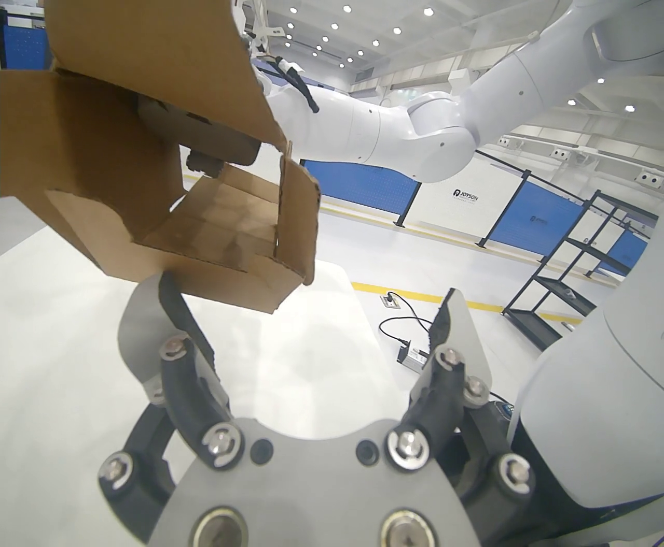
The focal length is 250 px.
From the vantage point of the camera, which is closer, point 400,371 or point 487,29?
point 400,371

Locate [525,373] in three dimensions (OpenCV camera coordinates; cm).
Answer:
(133.4, 61.4, 151.7)

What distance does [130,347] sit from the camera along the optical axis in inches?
2.93

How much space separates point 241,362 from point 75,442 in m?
0.169

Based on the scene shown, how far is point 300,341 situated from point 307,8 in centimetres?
705.4

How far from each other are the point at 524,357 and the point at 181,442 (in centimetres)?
216.6

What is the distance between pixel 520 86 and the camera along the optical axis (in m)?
0.280

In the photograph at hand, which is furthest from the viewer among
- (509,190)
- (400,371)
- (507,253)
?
(507,253)

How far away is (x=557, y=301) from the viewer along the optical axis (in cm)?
263.1

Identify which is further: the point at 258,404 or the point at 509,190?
the point at 509,190

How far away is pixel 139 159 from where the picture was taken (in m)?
0.117

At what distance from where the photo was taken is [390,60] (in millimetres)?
5230

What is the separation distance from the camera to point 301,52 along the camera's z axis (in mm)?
5295

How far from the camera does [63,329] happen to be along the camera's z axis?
272 mm

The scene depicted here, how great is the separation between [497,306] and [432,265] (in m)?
0.686

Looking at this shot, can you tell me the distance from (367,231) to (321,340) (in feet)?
8.580

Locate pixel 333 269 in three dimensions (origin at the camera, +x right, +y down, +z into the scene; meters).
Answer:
(0.039, -0.020, 0.615)

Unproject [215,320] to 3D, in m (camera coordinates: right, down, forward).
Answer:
(-0.149, 0.063, 0.361)

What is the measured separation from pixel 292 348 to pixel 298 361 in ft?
0.079

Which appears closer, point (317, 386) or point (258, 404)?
point (258, 404)

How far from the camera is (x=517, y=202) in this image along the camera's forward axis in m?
3.306

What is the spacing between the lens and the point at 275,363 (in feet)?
1.091

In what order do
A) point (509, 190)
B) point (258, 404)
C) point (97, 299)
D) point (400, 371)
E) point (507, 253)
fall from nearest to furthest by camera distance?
point (258, 404), point (97, 299), point (400, 371), point (509, 190), point (507, 253)
